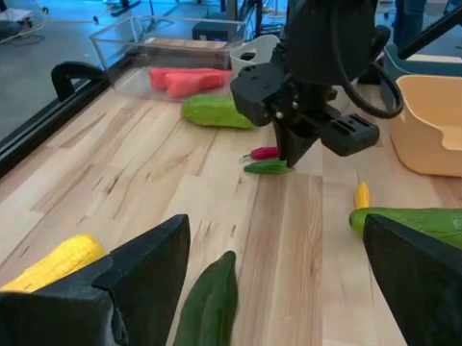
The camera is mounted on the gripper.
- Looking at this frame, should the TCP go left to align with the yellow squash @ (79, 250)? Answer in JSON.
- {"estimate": true}
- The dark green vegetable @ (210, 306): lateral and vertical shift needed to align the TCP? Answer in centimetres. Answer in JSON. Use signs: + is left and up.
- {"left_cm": 4.0, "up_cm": -12.1}
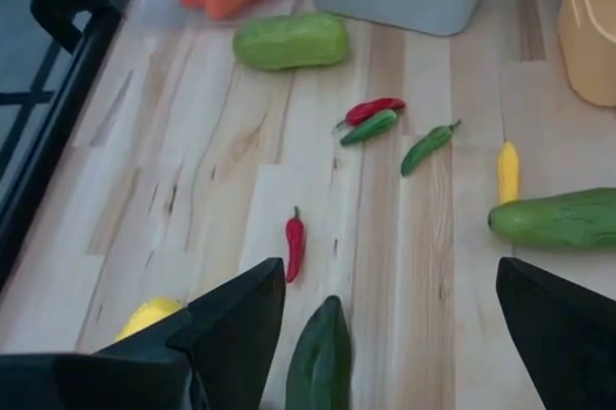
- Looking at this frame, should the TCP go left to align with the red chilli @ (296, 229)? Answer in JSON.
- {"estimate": true}
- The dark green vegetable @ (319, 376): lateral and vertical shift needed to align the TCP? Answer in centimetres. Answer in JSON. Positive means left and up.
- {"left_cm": 3.4, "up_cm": -13.2}
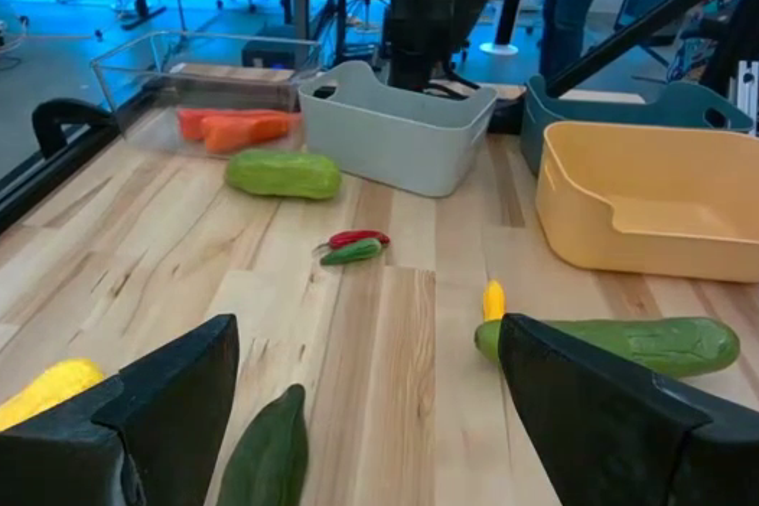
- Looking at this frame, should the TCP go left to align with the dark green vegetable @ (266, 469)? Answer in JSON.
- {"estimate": true}
